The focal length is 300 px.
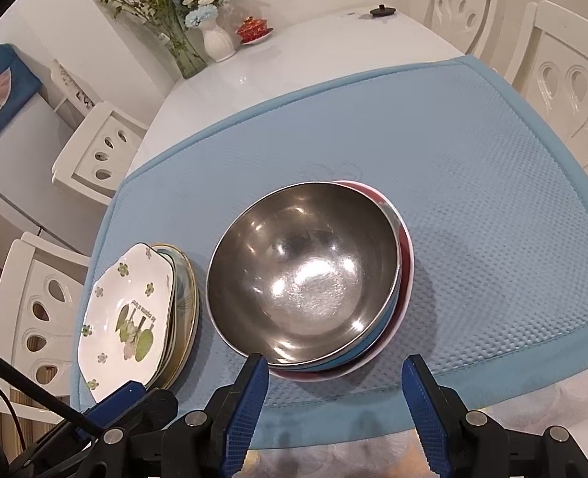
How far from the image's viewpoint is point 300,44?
2.187 ft

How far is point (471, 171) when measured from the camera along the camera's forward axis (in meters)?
0.26

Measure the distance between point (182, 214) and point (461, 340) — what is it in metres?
0.38

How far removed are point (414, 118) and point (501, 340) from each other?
0.28 meters

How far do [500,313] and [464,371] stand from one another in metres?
0.06

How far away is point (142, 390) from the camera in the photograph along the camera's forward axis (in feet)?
0.53

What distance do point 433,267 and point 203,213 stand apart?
0.29 meters

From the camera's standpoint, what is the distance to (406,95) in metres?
0.36

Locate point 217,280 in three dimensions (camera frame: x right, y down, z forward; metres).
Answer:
(-0.049, 0.025, 0.182)

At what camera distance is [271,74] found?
0.59 metres

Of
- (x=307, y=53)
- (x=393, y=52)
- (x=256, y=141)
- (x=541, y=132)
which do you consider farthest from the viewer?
(x=307, y=53)

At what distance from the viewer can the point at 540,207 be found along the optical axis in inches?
8.40

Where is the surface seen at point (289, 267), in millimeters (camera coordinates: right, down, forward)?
(-3, 19, 199)

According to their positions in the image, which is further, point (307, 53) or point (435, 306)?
point (307, 53)

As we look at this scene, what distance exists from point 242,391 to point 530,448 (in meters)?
0.09

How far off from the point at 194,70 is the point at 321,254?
96.7 cm

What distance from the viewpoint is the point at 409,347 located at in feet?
0.67

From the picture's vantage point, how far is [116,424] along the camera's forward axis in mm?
101

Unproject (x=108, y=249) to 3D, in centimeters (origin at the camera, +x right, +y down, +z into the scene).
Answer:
(-33.1, 0.5, 45.3)

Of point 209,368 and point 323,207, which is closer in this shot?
point 323,207

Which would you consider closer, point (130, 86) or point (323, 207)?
point (323, 207)

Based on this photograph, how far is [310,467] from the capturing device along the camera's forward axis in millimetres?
182

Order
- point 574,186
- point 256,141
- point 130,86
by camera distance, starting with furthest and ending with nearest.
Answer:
point 130,86
point 256,141
point 574,186
